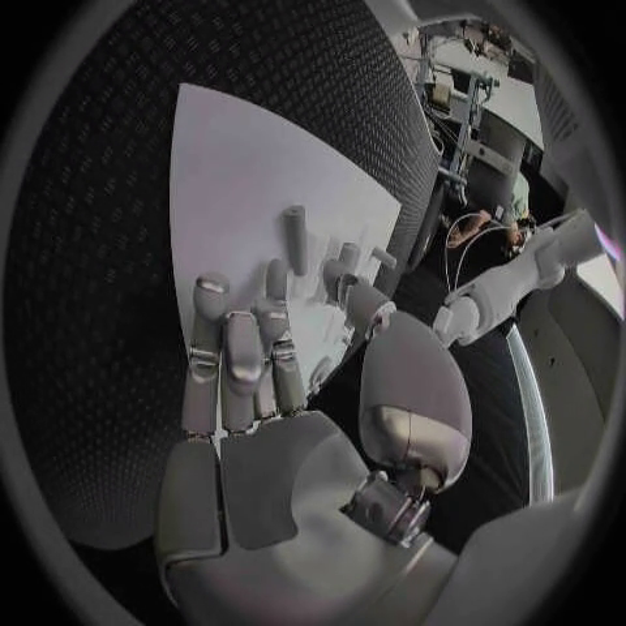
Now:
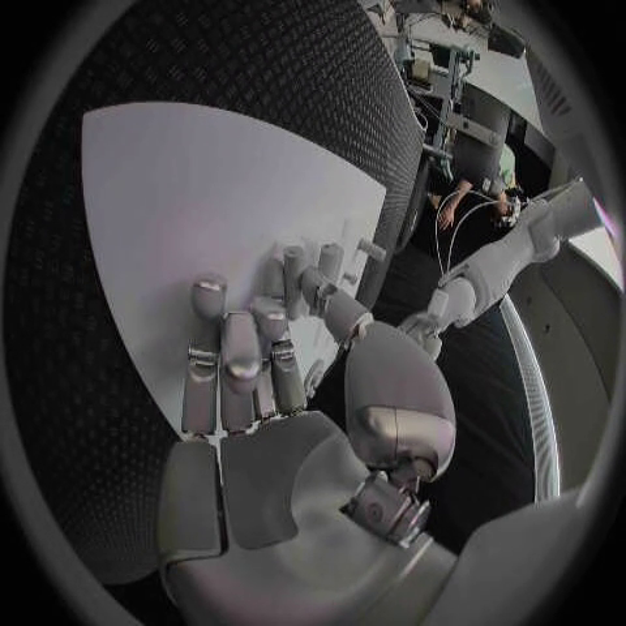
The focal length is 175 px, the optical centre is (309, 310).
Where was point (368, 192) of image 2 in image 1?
[384, 205]
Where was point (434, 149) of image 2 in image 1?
[450, 173]
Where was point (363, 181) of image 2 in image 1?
[380, 194]
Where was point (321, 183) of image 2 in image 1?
[345, 189]
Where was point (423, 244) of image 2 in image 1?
[433, 266]
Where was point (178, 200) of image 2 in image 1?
[238, 177]
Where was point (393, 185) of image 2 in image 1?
[407, 203]
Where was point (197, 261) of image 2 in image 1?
[244, 231]
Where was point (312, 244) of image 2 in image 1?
[335, 239]
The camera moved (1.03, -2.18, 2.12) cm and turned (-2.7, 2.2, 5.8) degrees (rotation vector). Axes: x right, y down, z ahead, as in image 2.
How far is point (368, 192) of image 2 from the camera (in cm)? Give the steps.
In image 1: (384, 205)
Lens distortion: too large to triangulate
Depth ~ 22.8 cm
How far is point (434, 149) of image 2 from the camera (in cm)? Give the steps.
In image 1: (450, 173)
Lens distortion: too large to triangulate
Depth ~ 68.7 cm
